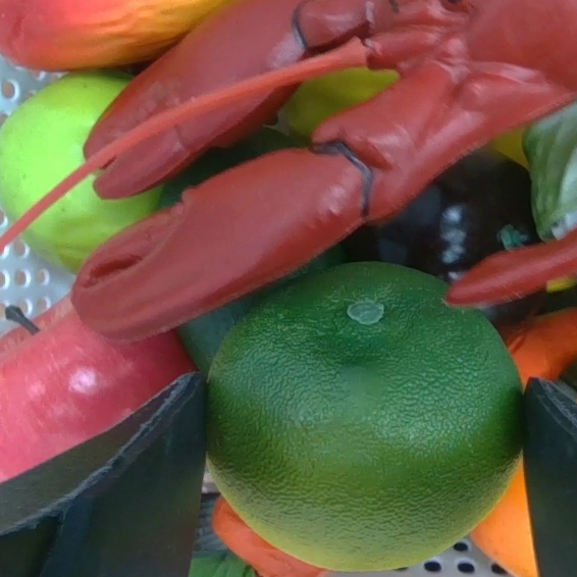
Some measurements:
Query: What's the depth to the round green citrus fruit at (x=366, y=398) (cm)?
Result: 12.3
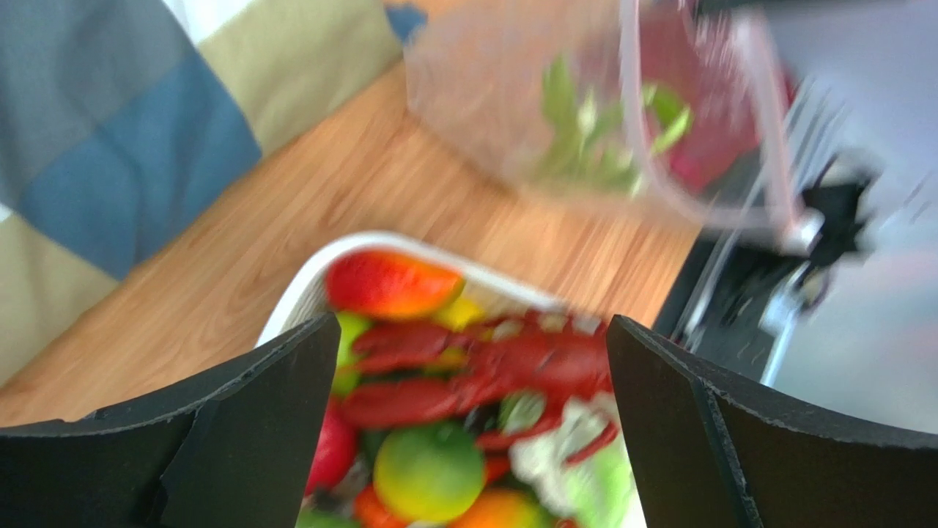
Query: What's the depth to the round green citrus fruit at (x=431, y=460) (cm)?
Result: 31.0
